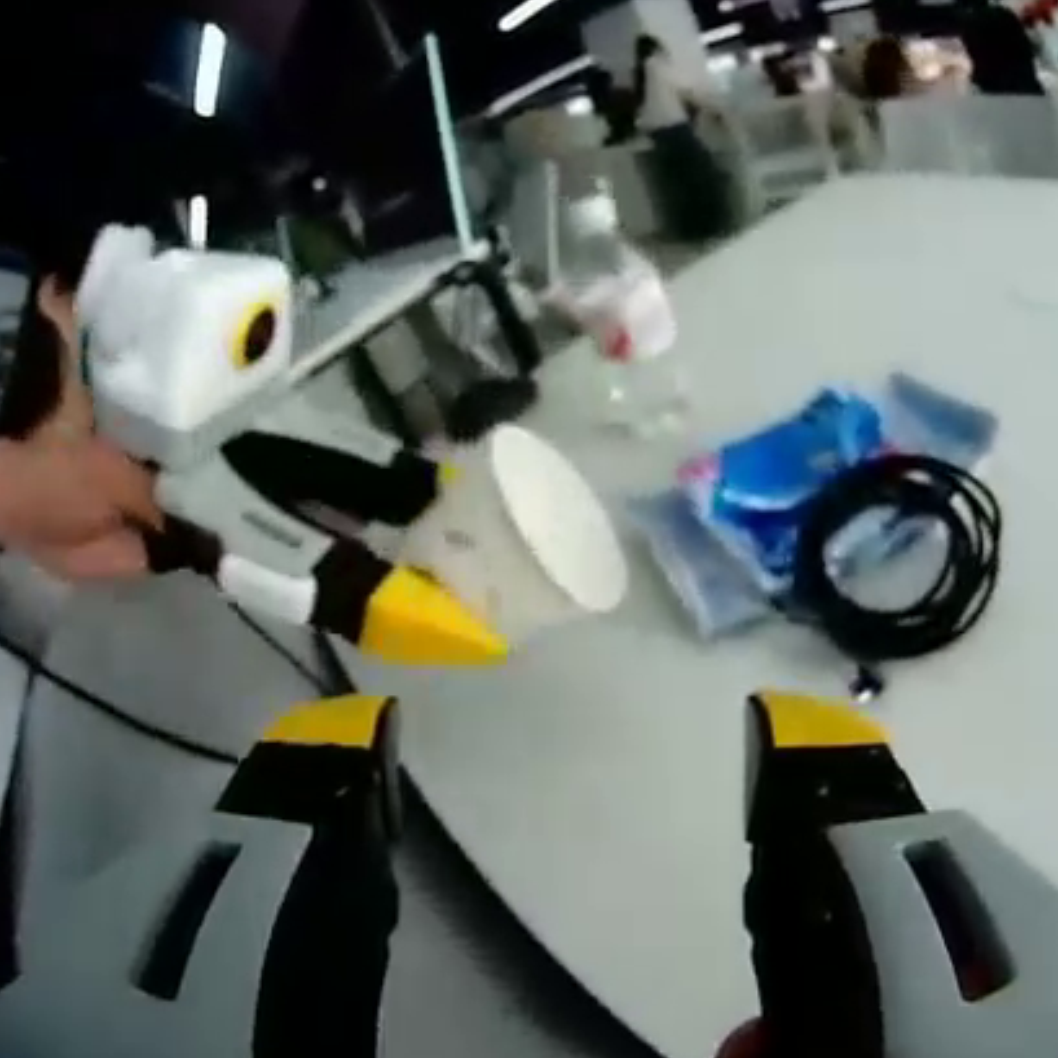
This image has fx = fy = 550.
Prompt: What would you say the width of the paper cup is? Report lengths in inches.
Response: 2.7 inches

